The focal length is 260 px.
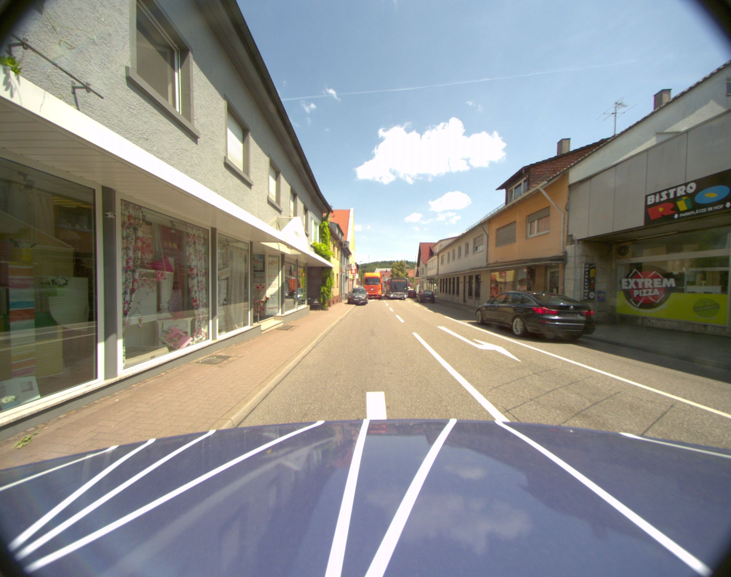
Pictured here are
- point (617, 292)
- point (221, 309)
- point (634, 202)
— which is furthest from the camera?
point (617, 292)

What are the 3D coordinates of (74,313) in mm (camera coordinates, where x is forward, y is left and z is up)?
(3203, 3650, -271)

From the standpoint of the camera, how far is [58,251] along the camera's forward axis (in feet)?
42.2

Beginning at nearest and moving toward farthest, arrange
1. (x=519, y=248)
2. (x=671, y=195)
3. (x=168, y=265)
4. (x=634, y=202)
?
(x=168, y=265) → (x=671, y=195) → (x=634, y=202) → (x=519, y=248)

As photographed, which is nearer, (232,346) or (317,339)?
(232,346)

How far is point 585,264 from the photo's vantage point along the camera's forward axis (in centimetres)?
1100

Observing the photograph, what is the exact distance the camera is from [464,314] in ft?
57.6

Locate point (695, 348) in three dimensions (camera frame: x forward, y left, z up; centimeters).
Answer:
(686, -878, -153)

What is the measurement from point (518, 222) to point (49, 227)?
24.7 m

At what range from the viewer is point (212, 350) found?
17.7 ft

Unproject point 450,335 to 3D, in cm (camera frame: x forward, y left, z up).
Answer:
(882, -287, -153)

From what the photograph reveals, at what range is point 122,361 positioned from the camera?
19.2ft

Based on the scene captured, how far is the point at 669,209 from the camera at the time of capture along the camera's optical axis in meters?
7.73

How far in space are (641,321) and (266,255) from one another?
14.4 m

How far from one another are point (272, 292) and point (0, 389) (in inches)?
293

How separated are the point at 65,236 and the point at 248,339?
14.3 meters

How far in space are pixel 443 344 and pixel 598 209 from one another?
8.67 metres

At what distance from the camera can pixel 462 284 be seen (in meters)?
26.1

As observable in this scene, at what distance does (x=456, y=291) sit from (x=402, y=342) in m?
22.4

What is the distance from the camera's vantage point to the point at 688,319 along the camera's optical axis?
834 centimetres

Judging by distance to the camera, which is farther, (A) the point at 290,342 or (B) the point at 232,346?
(A) the point at 290,342

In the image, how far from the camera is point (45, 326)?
3229 mm

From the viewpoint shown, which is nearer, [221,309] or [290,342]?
[221,309]
